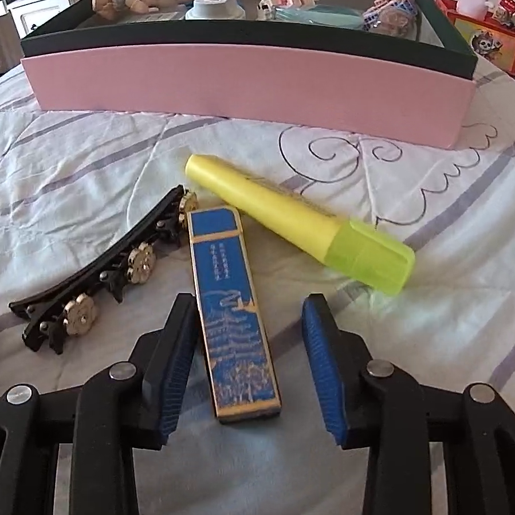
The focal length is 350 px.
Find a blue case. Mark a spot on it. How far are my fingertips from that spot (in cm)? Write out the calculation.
Where the fingertips would meet: pixel (250, 313), depth ≈ 12.9 cm
Blue case: pixel (235, 311), depth ≈ 10.8 cm
Forward = object depth − fingertip depth = 10.8 − 12.9 = -2.1 cm
Right of the fingertips ≈ -0.5 cm
Down from the fingertips ≈ -0.7 cm
Straight-line distance = √(forward² + right² + down²) = √((-2.1)² + (-0.5)² + (-0.7)²) = 2.3 cm
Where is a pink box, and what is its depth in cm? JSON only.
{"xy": [249, 99], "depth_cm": 18.7}
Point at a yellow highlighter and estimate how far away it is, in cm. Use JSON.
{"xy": [295, 220], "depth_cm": 12.6}
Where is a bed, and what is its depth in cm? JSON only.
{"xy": [512, 225], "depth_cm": 13.7}
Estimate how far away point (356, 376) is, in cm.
7.3
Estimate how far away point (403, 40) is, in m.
0.141
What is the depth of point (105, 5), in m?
0.227
